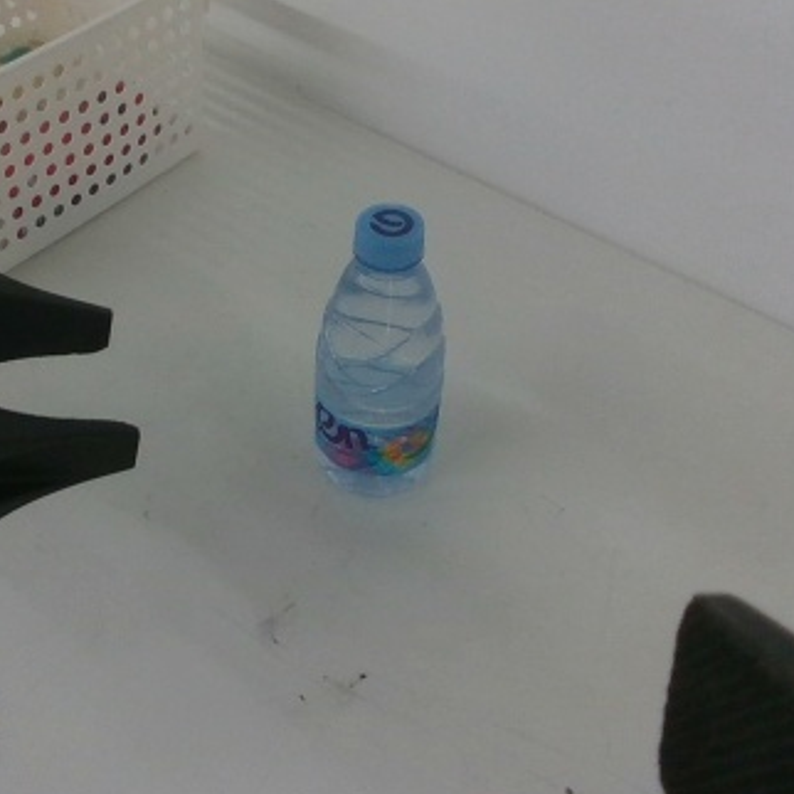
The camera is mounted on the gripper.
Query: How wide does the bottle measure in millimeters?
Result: 58 millimetres
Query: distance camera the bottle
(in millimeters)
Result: 517 millimetres
